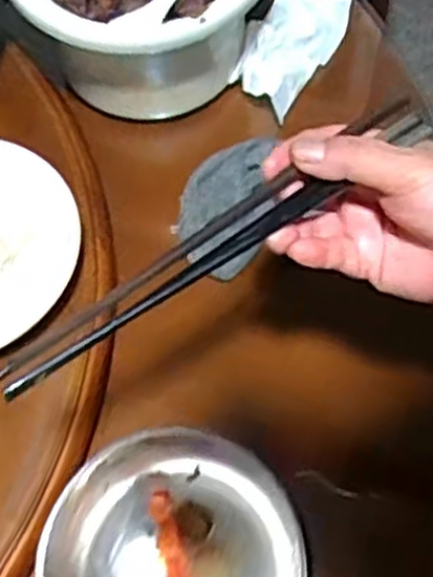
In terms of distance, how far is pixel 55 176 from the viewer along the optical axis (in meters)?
0.59

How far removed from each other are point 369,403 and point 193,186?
0.724ft

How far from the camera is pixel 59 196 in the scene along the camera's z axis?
0.59m

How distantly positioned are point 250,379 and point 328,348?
0.06m

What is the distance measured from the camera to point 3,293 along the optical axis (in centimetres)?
57.3

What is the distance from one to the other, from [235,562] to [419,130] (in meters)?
0.24

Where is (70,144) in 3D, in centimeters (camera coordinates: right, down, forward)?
(-11.5, -11.3, 65.2)

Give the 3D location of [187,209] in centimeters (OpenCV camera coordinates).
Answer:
(-2.3, -6.2, 65.3)

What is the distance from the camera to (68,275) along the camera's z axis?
1.889ft

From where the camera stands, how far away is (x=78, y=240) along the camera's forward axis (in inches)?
23.10

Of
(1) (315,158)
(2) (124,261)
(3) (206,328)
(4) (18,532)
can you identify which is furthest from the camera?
(2) (124,261)

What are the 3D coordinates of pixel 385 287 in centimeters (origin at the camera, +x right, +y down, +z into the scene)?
(8.5, 0.0, 41.7)

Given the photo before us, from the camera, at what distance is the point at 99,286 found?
602 millimetres

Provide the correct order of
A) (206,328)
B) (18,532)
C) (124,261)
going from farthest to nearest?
(124,261) > (206,328) > (18,532)

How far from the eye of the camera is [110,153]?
69.5cm

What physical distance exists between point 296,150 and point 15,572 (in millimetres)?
323

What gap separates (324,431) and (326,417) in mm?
15

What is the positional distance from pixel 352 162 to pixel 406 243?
52 millimetres

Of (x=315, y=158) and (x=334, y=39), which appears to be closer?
(x=315, y=158)

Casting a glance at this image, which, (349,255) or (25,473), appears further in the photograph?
(25,473)

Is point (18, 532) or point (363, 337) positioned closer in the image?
point (18, 532)

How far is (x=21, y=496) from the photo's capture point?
0.53 meters

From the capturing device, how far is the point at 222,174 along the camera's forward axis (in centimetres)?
64.9
